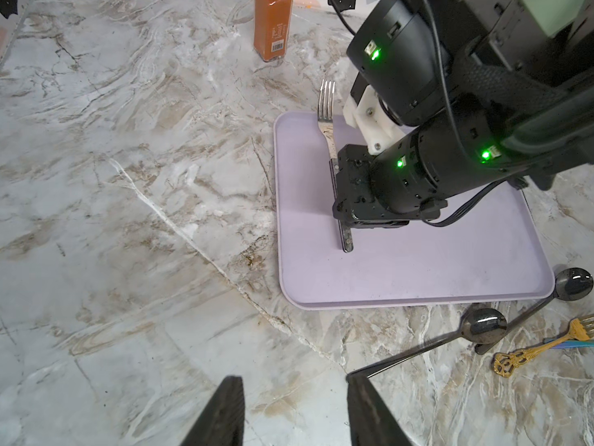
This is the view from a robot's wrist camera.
Input: Say the depth of point <48, 147>. Roughly is fine. Tell me briefly.
Output: Estimated at 0.33 m.
Input: i need the depth for point <402, 285>
Roughly is fine. Tell me briefly.
Output: Depth: 0.33 m.
Input: Give the depth of point <39, 335> relative to the camera. Roughly is fine. Answer in a sentence.
Output: The depth is 0.26 m.
Input: point <86, 276> vs point <276, 16>, which is further away
Answer in a sentence.
Output: It's point <276, 16>.
Input: Am I right that point <138, 258> is closer to the camera than point <152, 86>, or not?
Output: Yes.
Input: Between point <39, 335> and point <152, 86>, what's the distance? Roughly is fine. Answer in a sentence.
Output: I'd say 0.30 m.
Input: Any idea how far point <138, 258> is from point <276, 16>? Roughly is fine. Answer in a sentence.
Output: They're about 0.35 m apart.
